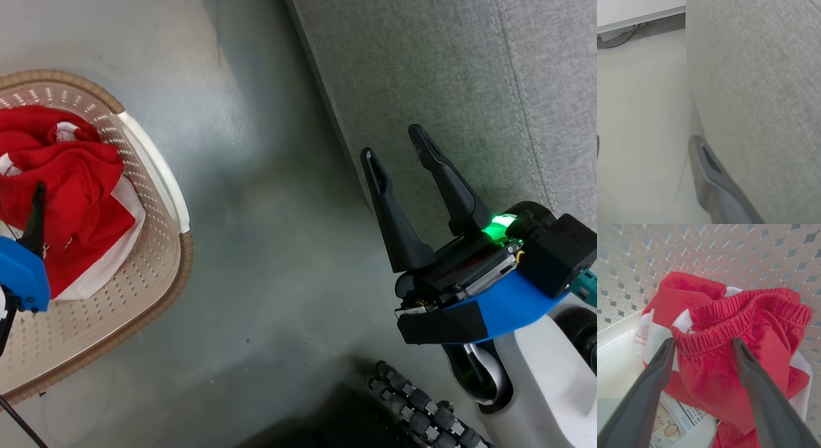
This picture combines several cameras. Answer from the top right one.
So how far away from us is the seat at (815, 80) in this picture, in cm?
12.6 cm
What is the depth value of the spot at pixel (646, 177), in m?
0.413 m
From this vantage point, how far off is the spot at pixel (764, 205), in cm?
15.5 cm
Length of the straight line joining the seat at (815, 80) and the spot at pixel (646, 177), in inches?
14.1 in
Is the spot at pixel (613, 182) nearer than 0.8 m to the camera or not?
Yes
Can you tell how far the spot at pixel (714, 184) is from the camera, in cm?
7.8 cm
